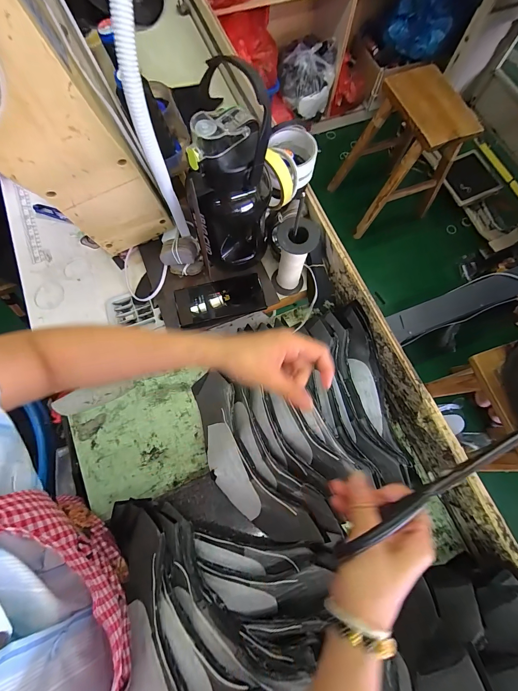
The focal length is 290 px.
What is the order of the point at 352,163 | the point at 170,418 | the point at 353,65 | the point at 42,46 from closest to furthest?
the point at 42,46
the point at 170,418
the point at 352,163
the point at 353,65

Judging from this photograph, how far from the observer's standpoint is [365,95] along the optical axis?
164.4cm

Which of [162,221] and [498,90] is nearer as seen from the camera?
[162,221]

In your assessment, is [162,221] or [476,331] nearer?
[162,221]

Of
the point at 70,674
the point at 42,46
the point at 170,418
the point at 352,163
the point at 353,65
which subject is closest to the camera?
the point at 70,674

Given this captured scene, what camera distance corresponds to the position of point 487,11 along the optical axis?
1.25 metres

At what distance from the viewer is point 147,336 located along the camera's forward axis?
0.31 meters

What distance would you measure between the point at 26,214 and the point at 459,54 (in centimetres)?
193.6

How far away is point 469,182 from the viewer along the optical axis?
1.53m

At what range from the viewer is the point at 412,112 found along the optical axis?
3.680 ft

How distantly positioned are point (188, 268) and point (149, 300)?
9.1 cm

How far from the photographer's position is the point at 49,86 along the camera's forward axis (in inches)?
10.55

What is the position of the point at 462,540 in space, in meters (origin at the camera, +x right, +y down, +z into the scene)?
(0.319, 0.304, 0.450)

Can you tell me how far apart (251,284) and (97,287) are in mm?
294

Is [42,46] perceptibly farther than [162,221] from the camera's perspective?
No

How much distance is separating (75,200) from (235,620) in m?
0.59

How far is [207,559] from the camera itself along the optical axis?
387 mm

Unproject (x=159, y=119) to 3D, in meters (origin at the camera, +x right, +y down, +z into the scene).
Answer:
(-0.146, -0.332, 0.423)

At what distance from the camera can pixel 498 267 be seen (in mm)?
1392

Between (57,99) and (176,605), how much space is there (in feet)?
1.76

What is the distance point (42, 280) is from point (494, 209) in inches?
79.64

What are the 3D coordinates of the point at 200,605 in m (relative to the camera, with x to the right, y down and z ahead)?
(-0.065, 0.288, 0.319)

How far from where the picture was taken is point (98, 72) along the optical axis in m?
0.38
